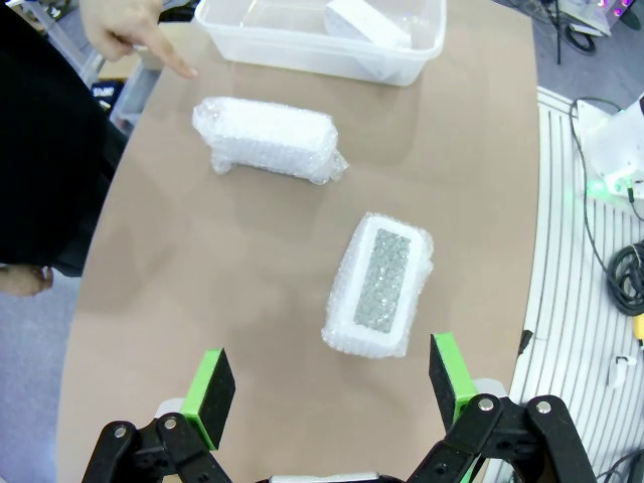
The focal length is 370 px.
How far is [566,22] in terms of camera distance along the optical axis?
1.631 meters

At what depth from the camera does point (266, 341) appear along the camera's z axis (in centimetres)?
42.3

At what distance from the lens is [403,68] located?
17.23 inches

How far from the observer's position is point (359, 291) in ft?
1.215

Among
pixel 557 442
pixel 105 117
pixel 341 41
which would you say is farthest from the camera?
pixel 105 117

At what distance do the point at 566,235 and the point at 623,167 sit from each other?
196 mm

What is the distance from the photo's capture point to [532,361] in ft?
1.803

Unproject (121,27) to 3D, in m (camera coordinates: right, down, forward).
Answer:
(-0.184, -0.198, 0.249)

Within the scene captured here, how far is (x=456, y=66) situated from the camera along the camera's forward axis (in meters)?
0.503

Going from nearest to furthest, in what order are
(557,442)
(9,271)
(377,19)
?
(557,442) → (377,19) → (9,271)

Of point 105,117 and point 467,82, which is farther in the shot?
point 105,117

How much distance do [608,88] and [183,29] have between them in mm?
2300

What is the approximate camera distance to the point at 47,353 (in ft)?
4.226

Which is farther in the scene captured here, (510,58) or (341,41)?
(510,58)

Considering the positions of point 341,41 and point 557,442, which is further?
point 341,41

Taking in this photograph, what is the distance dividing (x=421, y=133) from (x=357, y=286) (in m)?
0.245

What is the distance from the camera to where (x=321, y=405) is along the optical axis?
410 millimetres

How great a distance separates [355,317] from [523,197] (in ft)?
1.000

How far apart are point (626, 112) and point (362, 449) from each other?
2.438ft

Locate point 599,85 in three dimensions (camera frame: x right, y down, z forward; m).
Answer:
(1.587, -0.946, 1.549)

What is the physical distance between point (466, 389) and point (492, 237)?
0.395 m

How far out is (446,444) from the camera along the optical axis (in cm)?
8.1

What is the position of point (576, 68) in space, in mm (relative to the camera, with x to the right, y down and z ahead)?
(1428, -1022, 1565)
